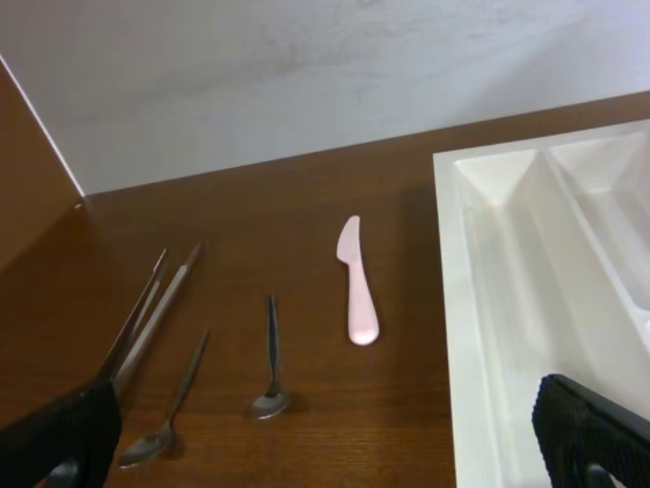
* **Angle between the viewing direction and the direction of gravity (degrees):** 56°
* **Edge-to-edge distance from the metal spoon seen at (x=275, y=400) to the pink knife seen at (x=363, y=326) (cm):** 5.1 centimetres
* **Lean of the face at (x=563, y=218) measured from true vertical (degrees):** 7°
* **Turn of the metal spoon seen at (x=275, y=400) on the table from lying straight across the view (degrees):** 90°
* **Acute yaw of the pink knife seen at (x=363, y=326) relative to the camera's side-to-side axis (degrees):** 88°
